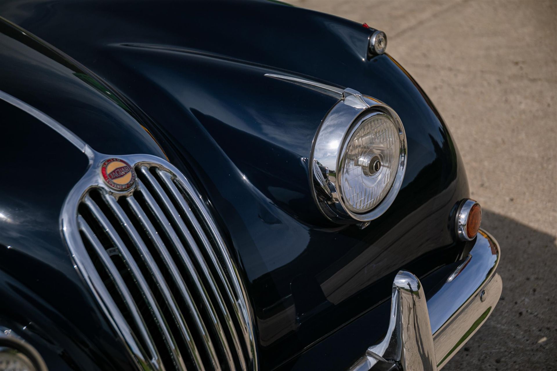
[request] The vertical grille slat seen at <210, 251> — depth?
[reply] 4.0 feet.
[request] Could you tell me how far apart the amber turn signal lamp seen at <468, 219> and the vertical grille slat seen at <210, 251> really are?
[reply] 1.8 feet.
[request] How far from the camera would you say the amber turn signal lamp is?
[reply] 5.0 feet.
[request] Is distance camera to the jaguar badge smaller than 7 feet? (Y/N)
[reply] Y.
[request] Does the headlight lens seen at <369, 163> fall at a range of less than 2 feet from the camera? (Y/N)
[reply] N.
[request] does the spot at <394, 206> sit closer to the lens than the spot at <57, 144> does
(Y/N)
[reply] N.
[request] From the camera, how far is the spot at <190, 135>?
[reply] 4.5 feet.
